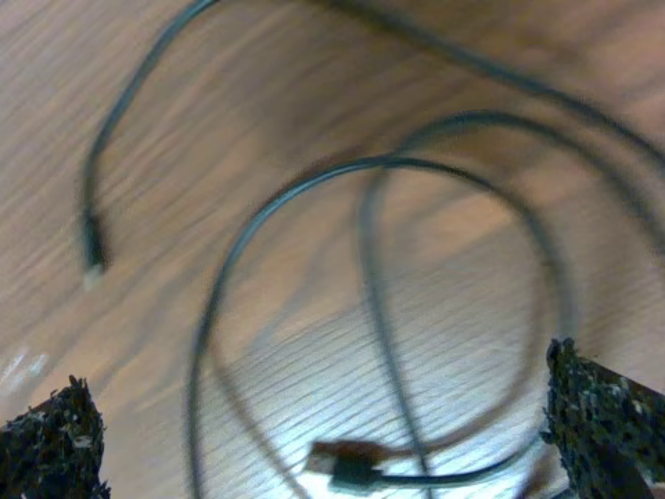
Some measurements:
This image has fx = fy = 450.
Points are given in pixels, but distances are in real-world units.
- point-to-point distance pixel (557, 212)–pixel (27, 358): 0.257 metres.
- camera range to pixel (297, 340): 0.197 metres.
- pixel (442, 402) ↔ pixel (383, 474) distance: 0.041 metres.
